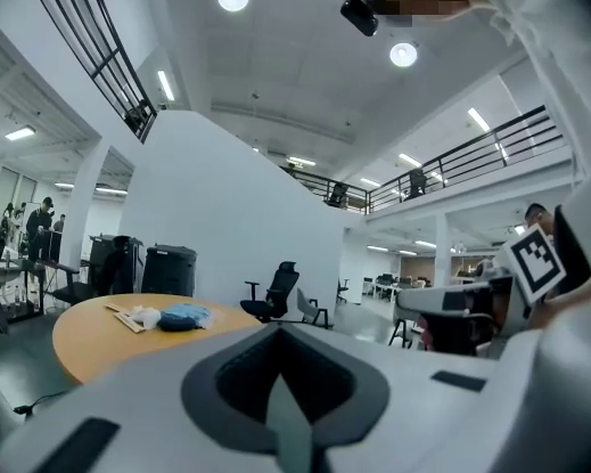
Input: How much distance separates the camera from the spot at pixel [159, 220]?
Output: Around 2133 millimeters.
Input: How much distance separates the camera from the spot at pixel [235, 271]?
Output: Around 2442 millimeters.
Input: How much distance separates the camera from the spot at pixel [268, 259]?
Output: Around 2636 millimeters.
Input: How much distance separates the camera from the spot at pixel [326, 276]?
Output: Around 2928 millimeters.
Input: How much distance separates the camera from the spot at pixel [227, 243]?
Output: Around 2447 millimeters.
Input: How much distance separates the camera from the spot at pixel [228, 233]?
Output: Around 2469 millimeters.
